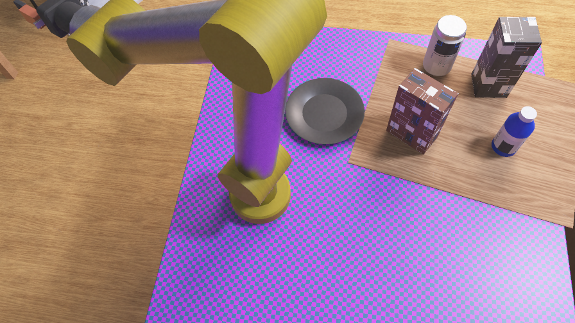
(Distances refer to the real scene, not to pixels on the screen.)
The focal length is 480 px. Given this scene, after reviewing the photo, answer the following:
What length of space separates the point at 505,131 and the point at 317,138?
0.39 metres

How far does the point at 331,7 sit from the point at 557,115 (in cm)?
121.5

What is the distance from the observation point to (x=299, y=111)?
44.01 inches

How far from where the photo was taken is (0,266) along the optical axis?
1604 millimetres

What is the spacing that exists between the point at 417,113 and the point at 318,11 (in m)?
0.50

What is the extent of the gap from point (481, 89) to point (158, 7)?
1529mm

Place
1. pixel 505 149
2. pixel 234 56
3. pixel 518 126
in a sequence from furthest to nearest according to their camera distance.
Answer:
pixel 505 149
pixel 518 126
pixel 234 56

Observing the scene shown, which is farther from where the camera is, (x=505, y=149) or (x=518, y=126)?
(x=505, y=149)

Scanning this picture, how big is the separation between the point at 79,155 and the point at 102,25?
1.19m

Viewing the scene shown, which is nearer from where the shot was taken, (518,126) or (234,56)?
(234,56)

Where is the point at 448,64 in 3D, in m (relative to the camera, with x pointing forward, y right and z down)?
(1.118, 0.373, -0.225)

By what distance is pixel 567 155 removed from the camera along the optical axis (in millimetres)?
1051

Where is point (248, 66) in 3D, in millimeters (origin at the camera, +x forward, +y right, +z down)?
(509, -41, -100)

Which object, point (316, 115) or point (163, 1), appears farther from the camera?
point (163, 1)

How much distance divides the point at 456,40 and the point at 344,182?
393 mm

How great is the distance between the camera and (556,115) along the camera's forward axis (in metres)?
1.10

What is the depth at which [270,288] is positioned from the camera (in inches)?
37.12

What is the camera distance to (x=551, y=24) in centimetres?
200.4

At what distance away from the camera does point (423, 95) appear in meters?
0.93

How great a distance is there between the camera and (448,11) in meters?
2.05

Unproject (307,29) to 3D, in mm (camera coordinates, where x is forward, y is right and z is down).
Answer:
(518, 22, -142)

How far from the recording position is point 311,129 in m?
1.10

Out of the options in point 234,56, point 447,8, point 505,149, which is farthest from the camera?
point 447,8
